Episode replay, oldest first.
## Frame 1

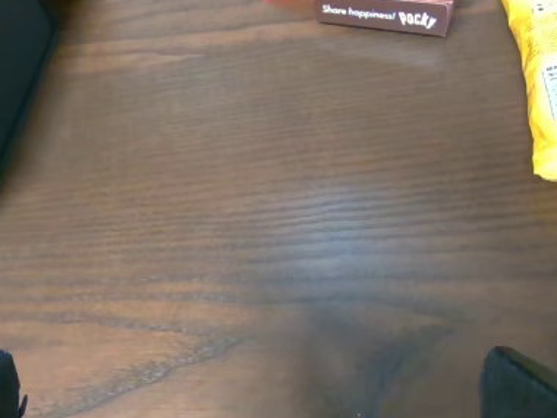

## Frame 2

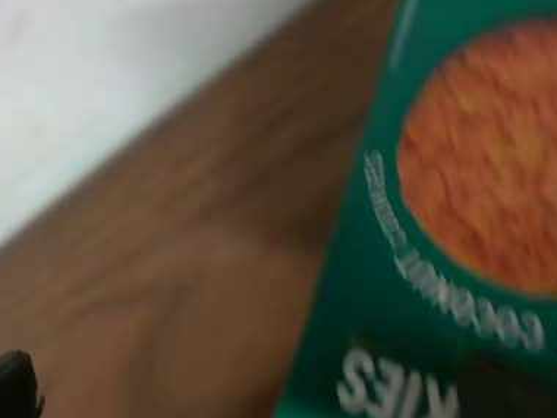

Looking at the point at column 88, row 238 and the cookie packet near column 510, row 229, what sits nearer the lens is the cookie packet near column 510, row 229.
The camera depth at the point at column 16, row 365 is 8.3 centimetres.
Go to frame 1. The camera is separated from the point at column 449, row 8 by 25.2 centimetres.
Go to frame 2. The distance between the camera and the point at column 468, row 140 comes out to 10.1 centimetres.
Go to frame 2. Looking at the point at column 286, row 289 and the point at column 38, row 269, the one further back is the point at column 38, row 269.
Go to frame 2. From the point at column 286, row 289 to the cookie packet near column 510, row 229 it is 7.4 centimetres.
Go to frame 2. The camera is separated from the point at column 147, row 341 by 16.8 centimetres.
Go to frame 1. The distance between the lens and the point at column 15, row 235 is 24.3 centimetres.
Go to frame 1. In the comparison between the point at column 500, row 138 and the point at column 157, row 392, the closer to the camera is the point at column 157, row 392.
